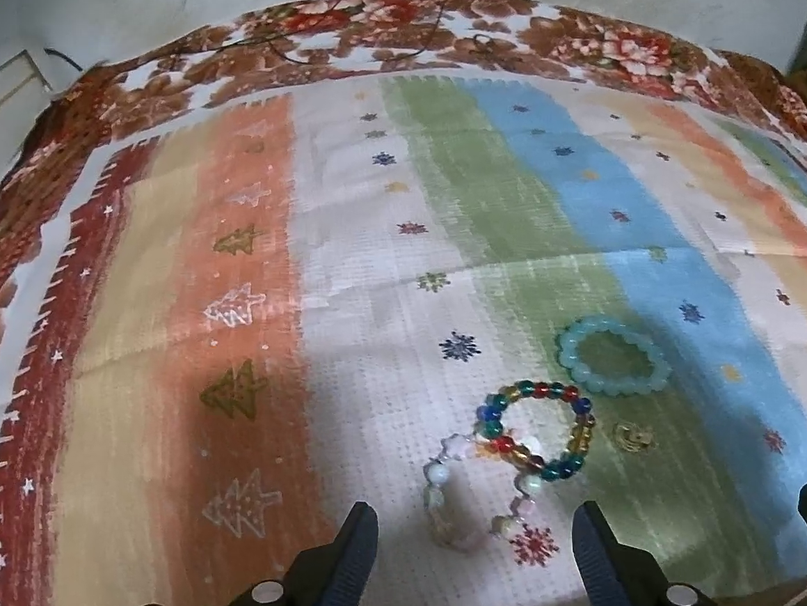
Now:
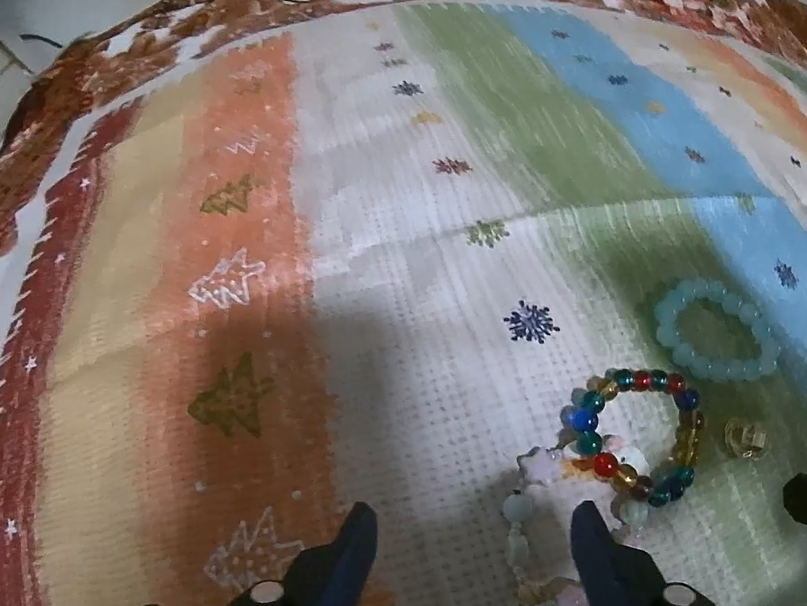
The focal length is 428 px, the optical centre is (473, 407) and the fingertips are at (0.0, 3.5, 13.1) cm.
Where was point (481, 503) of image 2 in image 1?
[412, 470]
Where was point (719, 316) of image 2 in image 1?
[618, 345]
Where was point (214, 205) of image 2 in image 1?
[225, 246]
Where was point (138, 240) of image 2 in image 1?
[158, 266]
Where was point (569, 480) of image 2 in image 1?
[481, 459]
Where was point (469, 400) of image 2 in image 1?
[409, 398]
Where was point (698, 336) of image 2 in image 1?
[595, 360]
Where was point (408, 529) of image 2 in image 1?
[356, 484]
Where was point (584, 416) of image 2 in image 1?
[492, 412]
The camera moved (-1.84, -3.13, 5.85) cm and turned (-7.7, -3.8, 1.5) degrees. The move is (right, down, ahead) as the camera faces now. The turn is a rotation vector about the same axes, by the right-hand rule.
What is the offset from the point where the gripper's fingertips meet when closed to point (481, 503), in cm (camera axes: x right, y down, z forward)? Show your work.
Same point in image 1: (412, 470)
Lens distortion: small
Without the rotation = (412, 470) rotated by (7.7, 3.8, -1.5) degrees = (442, 413)
Parallax in y = 413 - 503 = -90 px
Pixels from centre = 413 - 407 = 6 px
Depth = (focal length * move down - pixels from centre * move ahead) / parallax = (428 * (-3.13) - 6 * 5.85) / (-90) = (-1339.64 - 35.1) / (-90) = -1374.74 / (-90) = 15.3 cm
Right of the camera = (x - centre x) * depth / focal length = (481 - 473) * 15.3 / 428 = 0.3 cm
Down from the camera = (y - centre y) * depth / focal length = (503 - 407) * 15.3 / 428 = 3.4 cm
Offset = (right, down, depth) - fingertips = (0.3, 3.4, 15.3) - (0.0, 3.5, 13.1) = (0.3, -0.1, 2.2) cm
Between the fingers? no
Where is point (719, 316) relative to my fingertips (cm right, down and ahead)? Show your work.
Same point in image 1: (618, 345)
Lens distortion: too large to triangulate
Estimated depth ≈ 19.2 cm
Right of the camera ≈ 12.7 cm
Down from the camera ≈ -4.7 cm
Offset = (right, down, depth) - fingertips = (12.7, -4.7, 19.2) - (0.0, 3.5, 13.1) = (12.7, -8.2, 6.1) cm
Between the fingers? no
